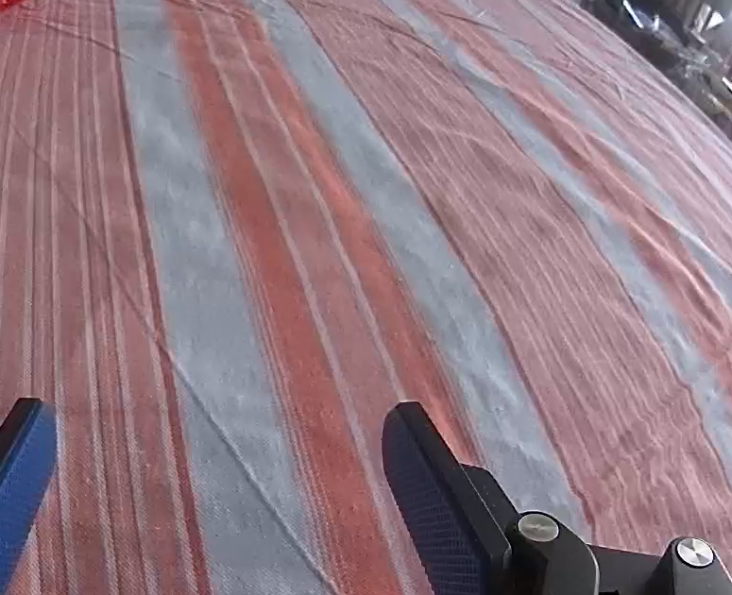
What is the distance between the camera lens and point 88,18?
0.246 meters

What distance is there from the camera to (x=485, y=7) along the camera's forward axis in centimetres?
44.8

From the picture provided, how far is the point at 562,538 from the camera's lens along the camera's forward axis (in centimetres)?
7.8

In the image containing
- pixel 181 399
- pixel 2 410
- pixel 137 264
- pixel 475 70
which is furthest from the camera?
pixel 475 70

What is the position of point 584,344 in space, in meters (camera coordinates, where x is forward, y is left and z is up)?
(0.206, -0.082, -0.018)

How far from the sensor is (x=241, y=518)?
0.126 m

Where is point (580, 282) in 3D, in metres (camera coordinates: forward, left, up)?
(0.229, -0.089, 0.005)

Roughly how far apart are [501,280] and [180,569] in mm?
147

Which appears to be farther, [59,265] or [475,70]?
[475,70]

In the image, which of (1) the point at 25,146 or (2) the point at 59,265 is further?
(1) the point at 25,146

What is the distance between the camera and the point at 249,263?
0.580ft

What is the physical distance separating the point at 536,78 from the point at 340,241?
24.7 centimetres

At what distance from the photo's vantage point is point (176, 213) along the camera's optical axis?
0.590 feet

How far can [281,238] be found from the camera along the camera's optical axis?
0.619ft

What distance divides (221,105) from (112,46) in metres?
0.068

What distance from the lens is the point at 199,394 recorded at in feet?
0.467

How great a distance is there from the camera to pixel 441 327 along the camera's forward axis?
0.612 feet

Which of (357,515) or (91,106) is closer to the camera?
(357,515)

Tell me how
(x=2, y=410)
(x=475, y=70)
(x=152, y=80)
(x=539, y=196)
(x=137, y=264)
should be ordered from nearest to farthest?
(x=2, y=410), (x=137, y=264), (x=152, y=80), (x=539, y=196), (x=475, y=70)

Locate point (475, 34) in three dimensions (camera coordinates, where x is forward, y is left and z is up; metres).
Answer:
(0.389, -0.088, 0.185)

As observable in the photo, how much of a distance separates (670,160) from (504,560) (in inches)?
14.50

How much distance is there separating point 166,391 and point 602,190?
24.4 centimetres

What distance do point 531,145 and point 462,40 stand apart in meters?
0.123
